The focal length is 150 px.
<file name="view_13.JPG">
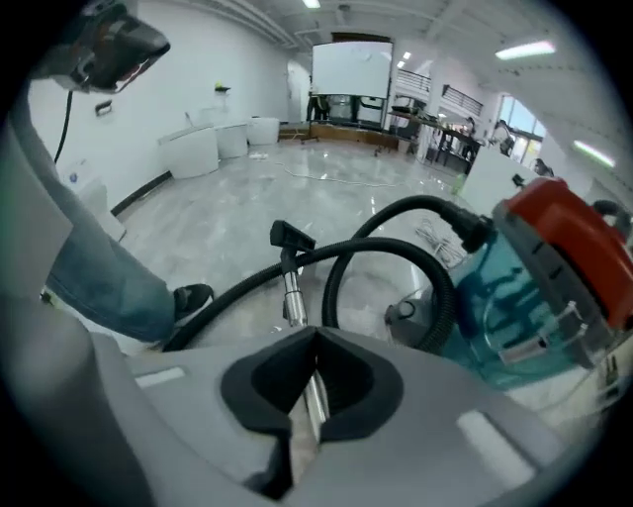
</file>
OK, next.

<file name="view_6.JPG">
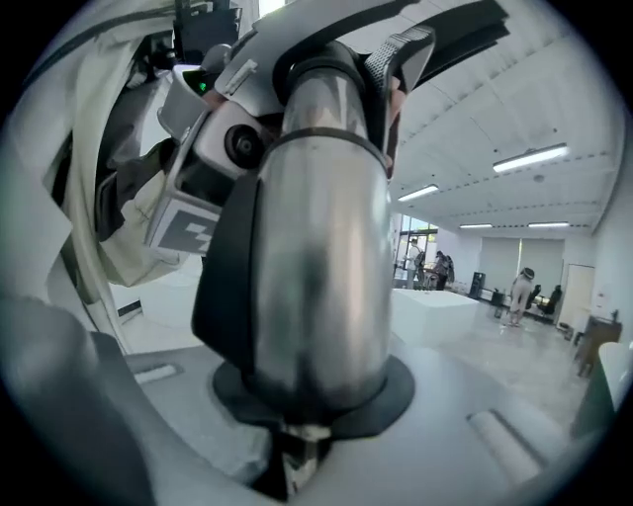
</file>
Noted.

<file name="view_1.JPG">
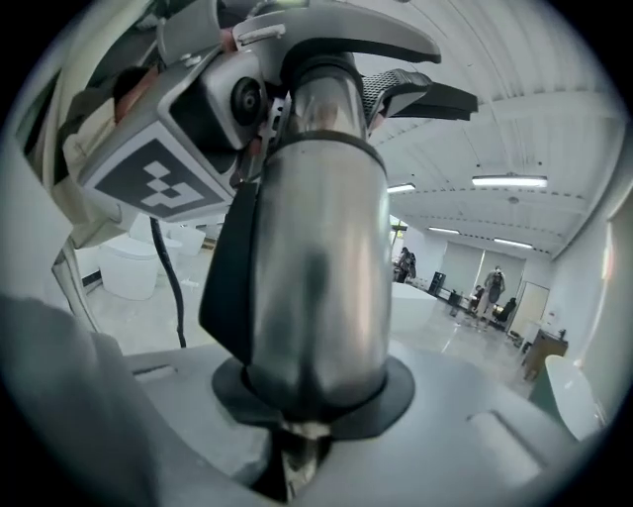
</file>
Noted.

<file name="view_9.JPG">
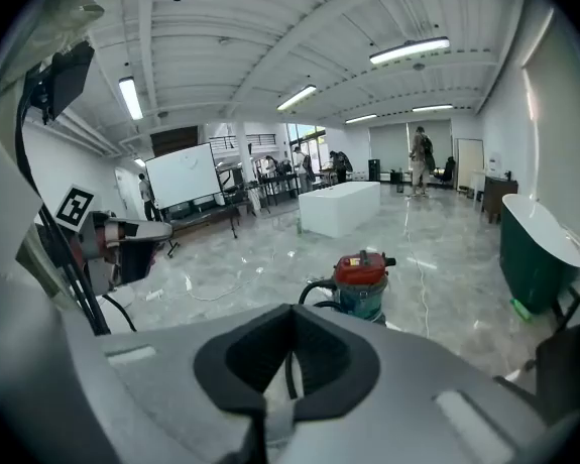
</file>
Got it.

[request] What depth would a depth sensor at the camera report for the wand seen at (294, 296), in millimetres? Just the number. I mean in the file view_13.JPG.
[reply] 247
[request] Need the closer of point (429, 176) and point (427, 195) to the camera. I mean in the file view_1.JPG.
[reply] point (429, 176)
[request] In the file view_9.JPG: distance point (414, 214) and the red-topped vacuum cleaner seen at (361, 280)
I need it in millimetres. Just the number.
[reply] 2544
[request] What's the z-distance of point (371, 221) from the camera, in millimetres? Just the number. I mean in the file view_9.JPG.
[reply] 2365
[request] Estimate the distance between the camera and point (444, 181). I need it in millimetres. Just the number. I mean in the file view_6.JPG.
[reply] 2594
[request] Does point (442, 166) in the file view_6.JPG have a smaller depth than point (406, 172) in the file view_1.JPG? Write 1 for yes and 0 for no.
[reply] 1
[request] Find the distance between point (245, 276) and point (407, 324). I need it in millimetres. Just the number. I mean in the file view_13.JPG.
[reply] 451
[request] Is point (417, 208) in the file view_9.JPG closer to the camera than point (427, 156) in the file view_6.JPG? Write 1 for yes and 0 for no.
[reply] 0
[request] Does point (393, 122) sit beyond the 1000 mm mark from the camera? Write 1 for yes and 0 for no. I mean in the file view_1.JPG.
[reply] 1
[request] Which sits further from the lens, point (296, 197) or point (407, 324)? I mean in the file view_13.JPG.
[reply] point (296, 197)
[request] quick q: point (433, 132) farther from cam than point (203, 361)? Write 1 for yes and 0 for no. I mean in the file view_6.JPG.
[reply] 1
